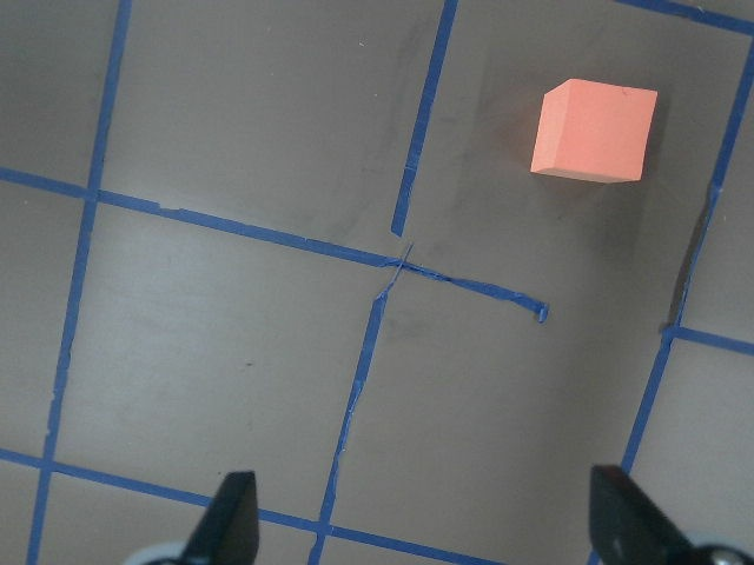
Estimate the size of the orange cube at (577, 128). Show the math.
Real span ≈ 7.7 cm
Endpoints: (540, 123), (646, 139)
Span in the image = √((646 − 540)² + (139 − 123)²) = 107 px
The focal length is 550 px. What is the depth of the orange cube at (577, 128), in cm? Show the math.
Distance from the camera = focal length × real span ÷ span in the image = 550 × 7.7 ÷ 107 = 39.6 cm
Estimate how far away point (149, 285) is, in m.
0.450
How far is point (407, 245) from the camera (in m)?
0.441
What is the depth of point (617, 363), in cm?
45.3
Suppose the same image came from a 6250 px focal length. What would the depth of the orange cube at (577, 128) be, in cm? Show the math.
Distance from the camera = focal length × real span ÷ span in the image = 6250 × 7.7 ÷ 107 = 449.8 cm
